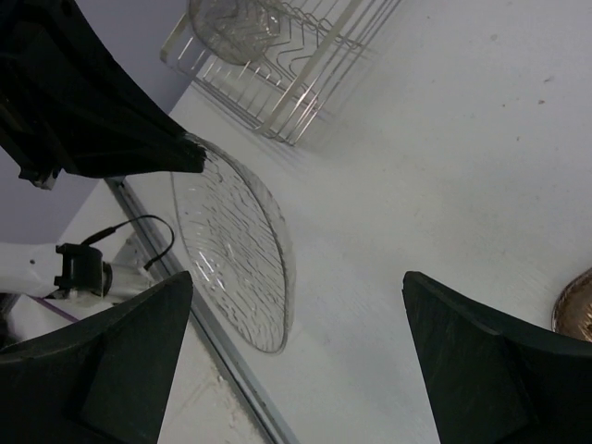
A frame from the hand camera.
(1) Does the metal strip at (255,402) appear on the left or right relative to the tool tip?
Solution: left
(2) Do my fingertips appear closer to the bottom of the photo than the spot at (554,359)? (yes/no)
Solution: No.
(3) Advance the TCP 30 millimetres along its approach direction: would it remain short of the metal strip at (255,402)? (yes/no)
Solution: Yes.
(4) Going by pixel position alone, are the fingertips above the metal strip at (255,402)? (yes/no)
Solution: Yes.
